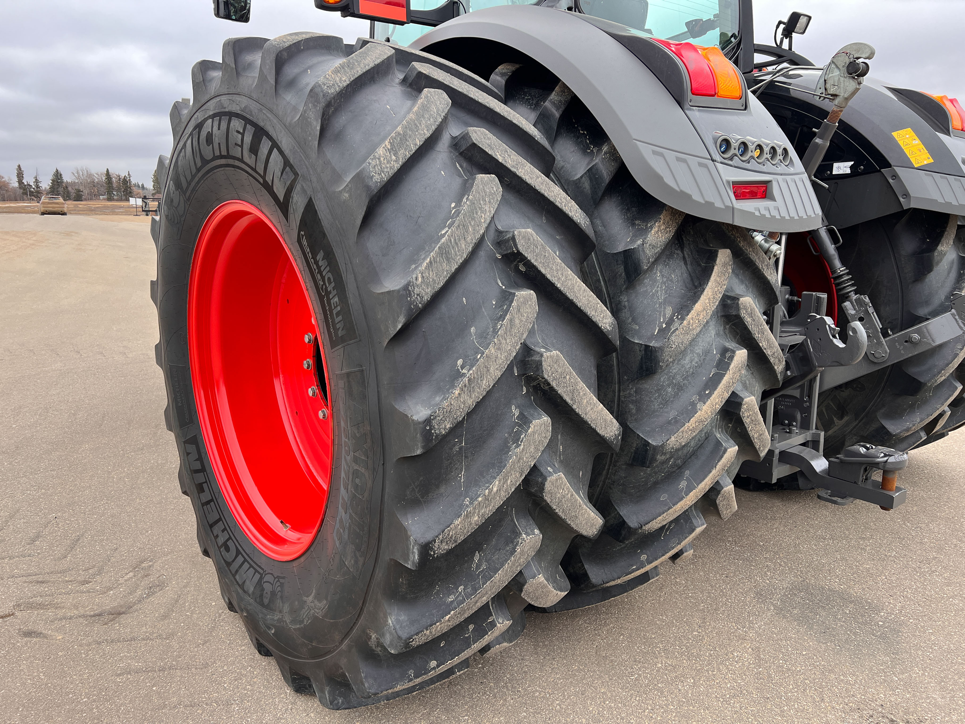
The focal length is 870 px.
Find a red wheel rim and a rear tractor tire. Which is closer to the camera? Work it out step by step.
Red wheel rim: at (260, 380), depth: about 351.6 cm
Rear tractor tire: at (377, 356), depth: about 210.7 cm
Depths: 210.7 < 351.6
Answer: rear tractor tire
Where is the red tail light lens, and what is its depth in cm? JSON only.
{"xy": [707, 70], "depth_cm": 238.4}
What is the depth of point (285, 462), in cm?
346.8
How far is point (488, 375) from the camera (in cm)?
202.8
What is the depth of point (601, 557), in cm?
261.8
